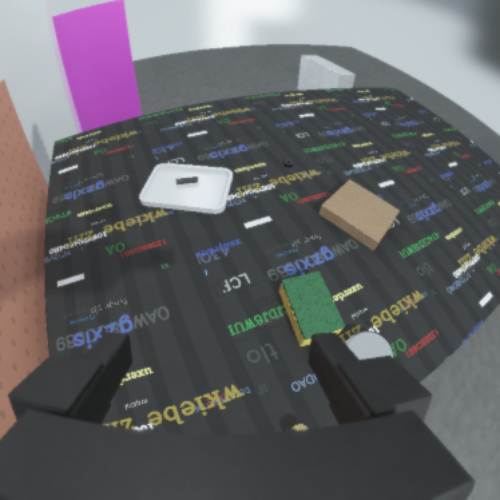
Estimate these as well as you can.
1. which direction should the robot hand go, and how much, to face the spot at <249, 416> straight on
right 0.040 meters, down 0.210 meters
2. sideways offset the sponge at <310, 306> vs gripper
right 0.136 meters
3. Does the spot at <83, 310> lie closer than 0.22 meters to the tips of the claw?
no
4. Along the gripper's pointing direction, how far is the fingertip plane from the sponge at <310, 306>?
about 0.288 meters
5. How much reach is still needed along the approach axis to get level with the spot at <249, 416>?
about 0.202 meters
